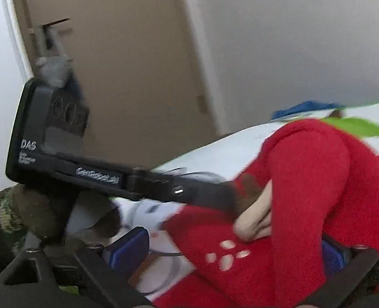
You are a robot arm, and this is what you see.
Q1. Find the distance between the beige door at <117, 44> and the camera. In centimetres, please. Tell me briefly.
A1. The beige door at <117, 44> sits 134.1 cm from the camera.

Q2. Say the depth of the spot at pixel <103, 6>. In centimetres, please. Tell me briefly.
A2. The distance from the camera to the spot at pixel <103, 6> is 125.3 cm.

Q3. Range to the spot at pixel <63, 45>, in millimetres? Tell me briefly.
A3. The spot at pixel <63, 45> sits 1233 mm from the camera.

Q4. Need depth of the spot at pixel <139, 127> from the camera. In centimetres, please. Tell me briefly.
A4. Looking through the camera, the spot at pixel <139, 127> is about 151.4 cm away.

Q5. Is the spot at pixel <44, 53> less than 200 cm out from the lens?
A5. Yep.

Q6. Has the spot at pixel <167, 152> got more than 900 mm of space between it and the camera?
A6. Yep.

